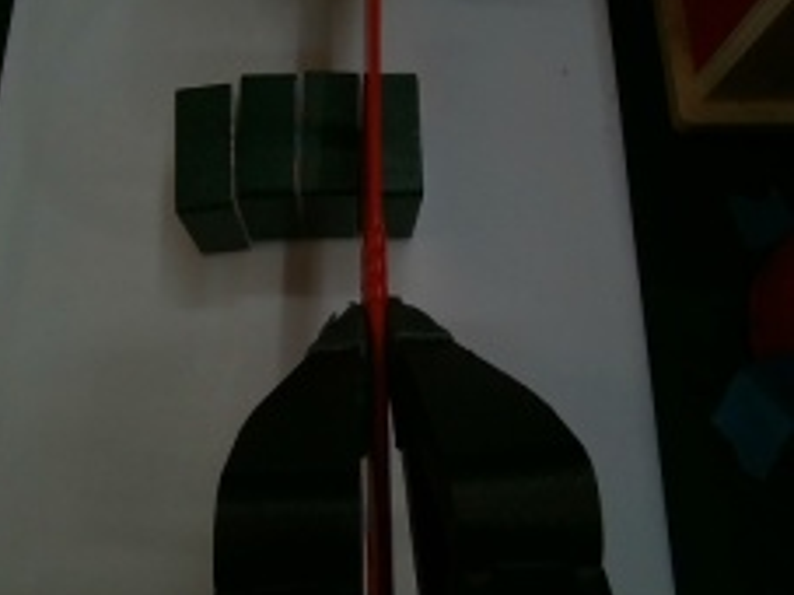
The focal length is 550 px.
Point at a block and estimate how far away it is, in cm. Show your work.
Position in the image: (201, 166)
Edge pixels: (175, 173), (227, 167)
Apparent size = √((227 - 175)² + (173 - 167)²) = 52 px
Real size ≈ 1.8 cm
Distance from the camera = focal length × real size / apparent size = 550 × 1.8 / 52 = 19.0 cm
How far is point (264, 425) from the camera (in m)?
0.084
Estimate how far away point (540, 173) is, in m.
0.235
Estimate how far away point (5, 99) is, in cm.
24.0
